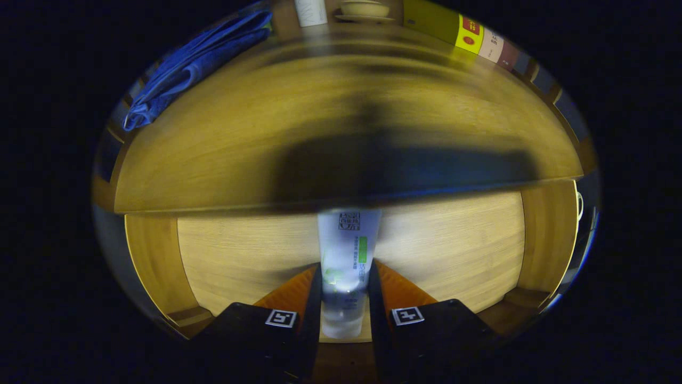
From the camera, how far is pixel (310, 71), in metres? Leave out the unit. 0.151
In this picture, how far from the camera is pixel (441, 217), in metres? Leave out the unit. 0.164
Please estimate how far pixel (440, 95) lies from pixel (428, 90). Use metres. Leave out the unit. 0.016
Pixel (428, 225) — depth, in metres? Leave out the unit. 0.164
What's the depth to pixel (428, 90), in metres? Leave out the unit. 0.143
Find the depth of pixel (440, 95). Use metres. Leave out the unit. 0.142
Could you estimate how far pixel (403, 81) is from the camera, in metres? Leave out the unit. 0.145
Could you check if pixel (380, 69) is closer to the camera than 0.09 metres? No
